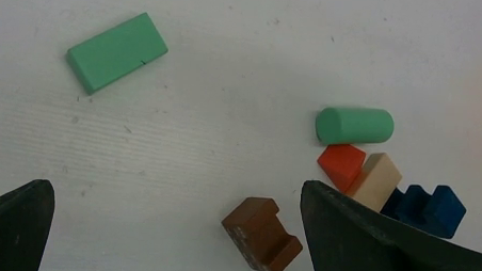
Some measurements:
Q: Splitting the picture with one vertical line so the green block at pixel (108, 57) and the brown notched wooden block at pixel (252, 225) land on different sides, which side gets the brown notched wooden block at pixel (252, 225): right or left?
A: right
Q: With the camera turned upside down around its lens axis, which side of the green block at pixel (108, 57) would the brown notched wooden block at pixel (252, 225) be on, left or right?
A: left
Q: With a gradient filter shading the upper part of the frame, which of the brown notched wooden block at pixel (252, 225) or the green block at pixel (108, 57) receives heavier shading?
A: the green block
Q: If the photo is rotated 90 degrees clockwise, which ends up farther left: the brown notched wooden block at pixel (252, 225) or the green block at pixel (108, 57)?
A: the brown notched wooden block
